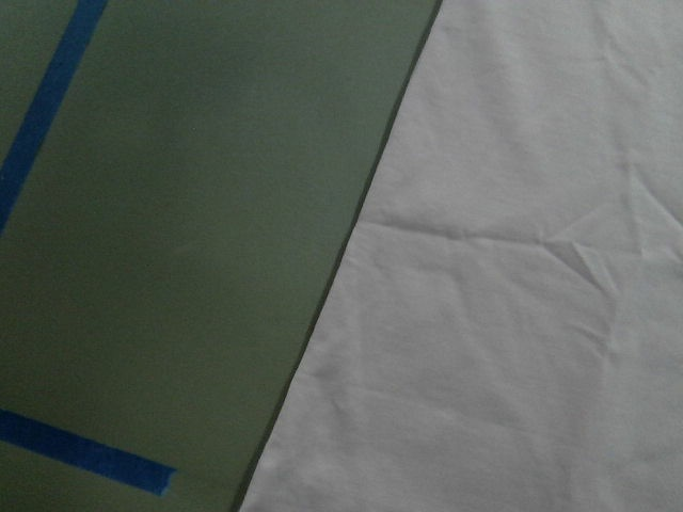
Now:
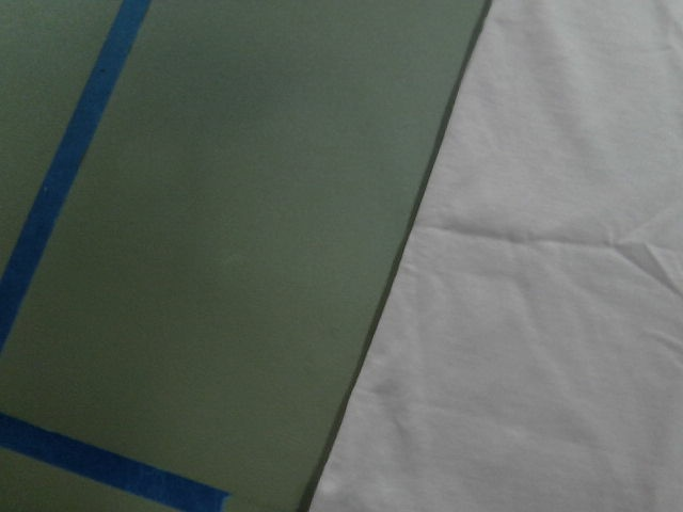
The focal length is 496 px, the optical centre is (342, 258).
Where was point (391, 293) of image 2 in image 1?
[334, 284]
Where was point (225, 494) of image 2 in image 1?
[172, 470]
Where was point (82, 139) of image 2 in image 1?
[40, 128]
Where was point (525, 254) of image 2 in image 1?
[461, 250]
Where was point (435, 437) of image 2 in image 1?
[371, 419]
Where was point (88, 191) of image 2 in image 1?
[44, 179]
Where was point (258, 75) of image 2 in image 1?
[213, 71]
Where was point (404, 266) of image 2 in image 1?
[347, 259]
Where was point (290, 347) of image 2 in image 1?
[237, 333]
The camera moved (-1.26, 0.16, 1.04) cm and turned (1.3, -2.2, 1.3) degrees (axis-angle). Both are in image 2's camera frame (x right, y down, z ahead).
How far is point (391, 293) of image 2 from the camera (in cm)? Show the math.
In image 1: (334, 284)
Lens distortion: small
With the camera's turn undone = (334, 284) rotated by (-1.3, 2.2, -1.3) degrees = (354, 295)
Parallax in x = 354 - 391 = -37 px
Pixels from centre = 354 - 342 = 12 px
Depth = (focal length · move right - pixels from centre · move ahead) / parallax = (496 · (-1.26) - 12 · 1.04) / (-37) = (-624.96 - 12.48) / (-37) = -637.44 / (-37) = 17.2 cm
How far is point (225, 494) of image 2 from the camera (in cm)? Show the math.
In image 1: (172, 470)
Lens distortion: small
With the camera's turn undone = (172, 470) rotated by (-1.3, 2.2, -1.3) degrees = (196, 484)
Parallax in x = 196 - 225 = -29 px
Pixels from centre = 196 - 342 = -146 px
Depth = (focal length · move right - pixels from centre · move ahead) / parallax = (496 · (-1.26) - (-146) · 1.04) / (-29) = (-624.96 - (-151.84)) / (-29) = -473.12 / (-29) = 16.3 cm
